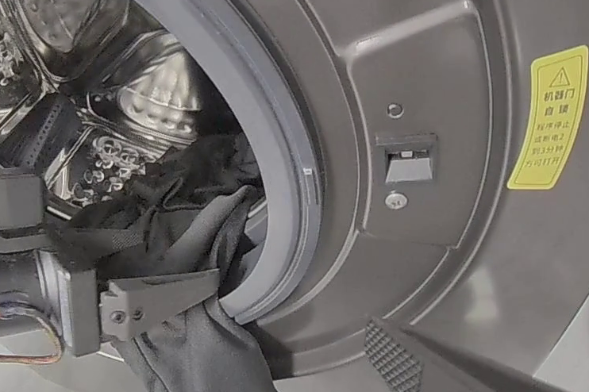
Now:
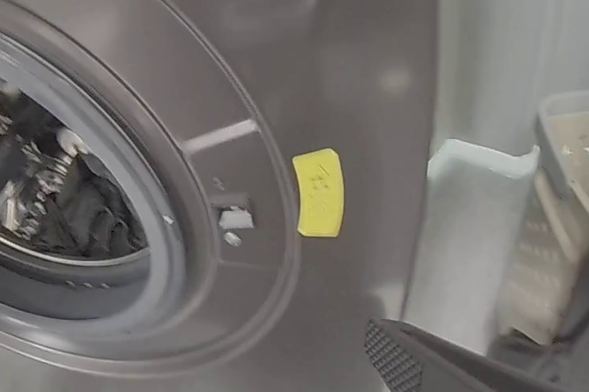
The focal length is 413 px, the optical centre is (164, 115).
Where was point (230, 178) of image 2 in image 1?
[413, 102]
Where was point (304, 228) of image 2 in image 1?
[515, 179]
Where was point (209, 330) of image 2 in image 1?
[332, 323]
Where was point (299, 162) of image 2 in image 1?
[539, 68]
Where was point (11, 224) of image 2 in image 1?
[63, 193]
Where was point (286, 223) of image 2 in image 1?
[486, 171]
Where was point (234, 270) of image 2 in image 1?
[383, 245]
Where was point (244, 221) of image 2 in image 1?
[420, 172]
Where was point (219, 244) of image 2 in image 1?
[371, 206]
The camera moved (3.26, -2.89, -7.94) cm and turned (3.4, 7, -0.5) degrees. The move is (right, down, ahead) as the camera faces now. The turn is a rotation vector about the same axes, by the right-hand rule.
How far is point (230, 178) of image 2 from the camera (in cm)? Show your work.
In image 1: (413, 102)
Lens distortion: too large to triangulate
Depth ≈ 21.1 cm
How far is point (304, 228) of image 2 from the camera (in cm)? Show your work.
In image 1: (515, 179)
Lens distortion: too large to triangulate
Depth ≈ 20.9 cm
